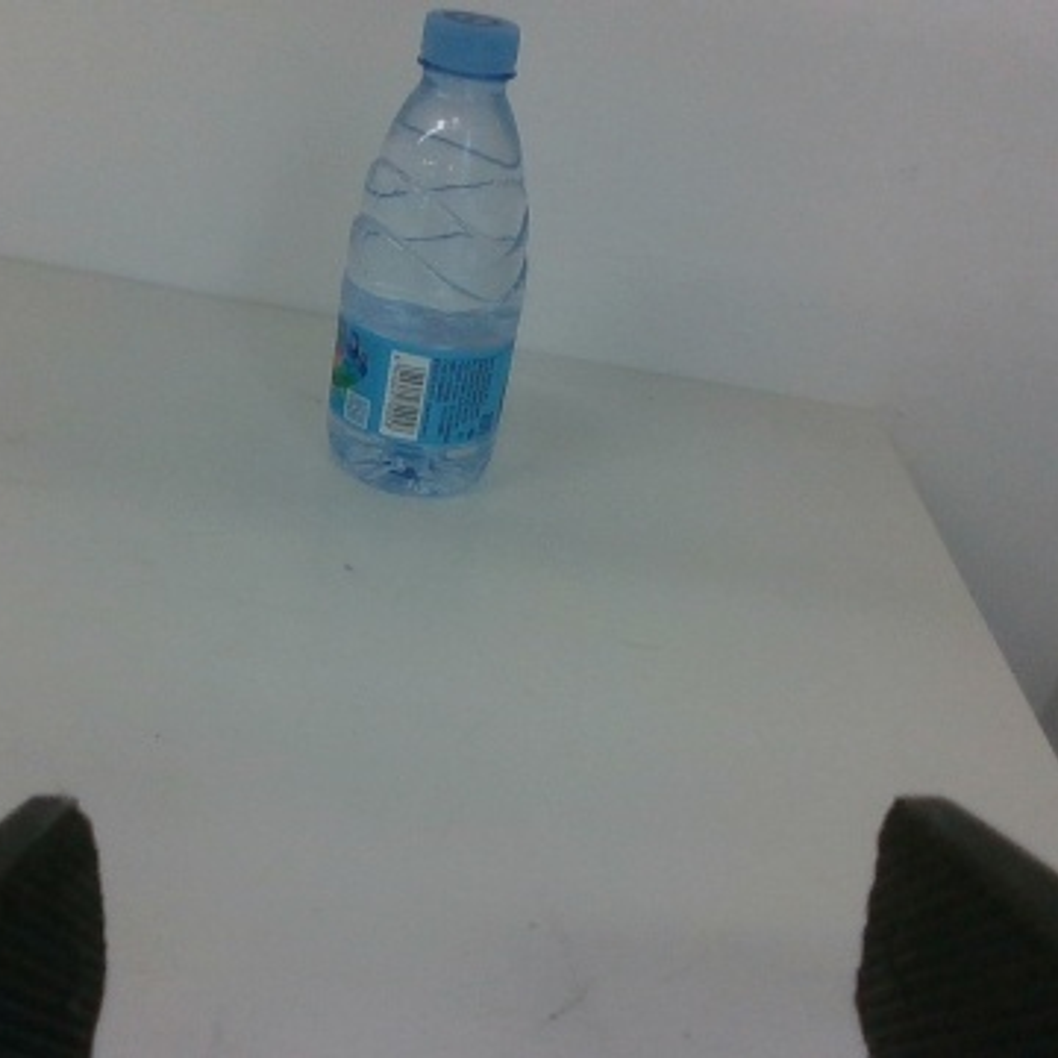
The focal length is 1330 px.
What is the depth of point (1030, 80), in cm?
57.4
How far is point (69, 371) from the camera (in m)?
0.543
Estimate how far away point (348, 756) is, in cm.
36.6
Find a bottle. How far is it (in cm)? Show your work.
Pixel: (439, 233)
Edge pixels: (350, 238), (524, 268)
Size in the image = √((524 - 350)² + (268 - 238)²) = 177 px
Real size ≈ 6.1 cm
Depth = focal length × real size / size in the image = 1330 × 6.1 / 177 = 45.8 cm
